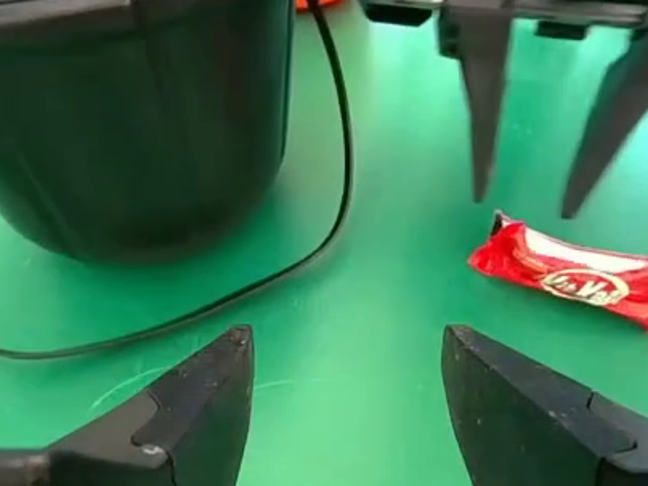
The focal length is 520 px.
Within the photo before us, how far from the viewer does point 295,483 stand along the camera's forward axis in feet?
0.58

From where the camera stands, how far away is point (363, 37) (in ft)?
1.31

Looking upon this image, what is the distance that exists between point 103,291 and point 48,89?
11.4cm

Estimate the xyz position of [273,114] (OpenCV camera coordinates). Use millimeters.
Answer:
(-22, -55, 223)

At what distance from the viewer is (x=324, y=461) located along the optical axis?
184 mm

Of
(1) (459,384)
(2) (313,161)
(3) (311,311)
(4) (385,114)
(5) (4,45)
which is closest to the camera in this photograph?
(1) (459,384)

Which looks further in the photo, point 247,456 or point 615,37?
point 615,37

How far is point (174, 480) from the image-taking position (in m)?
0.06

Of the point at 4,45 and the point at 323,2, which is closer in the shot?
the point at 4,45

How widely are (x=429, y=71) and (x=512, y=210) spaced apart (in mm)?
140

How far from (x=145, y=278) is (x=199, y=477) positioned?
0.19 m

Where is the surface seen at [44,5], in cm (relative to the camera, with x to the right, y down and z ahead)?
(-7.3, -6.2, 13.2)

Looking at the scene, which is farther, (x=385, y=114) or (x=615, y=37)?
(x=615, y=37)

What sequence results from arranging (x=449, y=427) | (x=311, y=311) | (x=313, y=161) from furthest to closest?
(x=313, y=161), (x=311, y=311), (x=449, y=427)

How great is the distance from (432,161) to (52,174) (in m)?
0.20

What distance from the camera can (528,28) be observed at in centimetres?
40.9

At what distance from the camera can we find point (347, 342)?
8.66 inches

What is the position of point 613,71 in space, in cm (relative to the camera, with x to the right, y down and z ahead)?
(11.7, -7.0, 22.2)

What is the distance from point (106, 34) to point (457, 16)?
0.437 ft

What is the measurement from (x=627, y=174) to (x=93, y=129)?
274 millimetres

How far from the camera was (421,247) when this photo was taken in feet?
0.84

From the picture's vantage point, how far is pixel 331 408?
19.9 centimetres

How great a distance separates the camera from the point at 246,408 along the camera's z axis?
3.73 inches
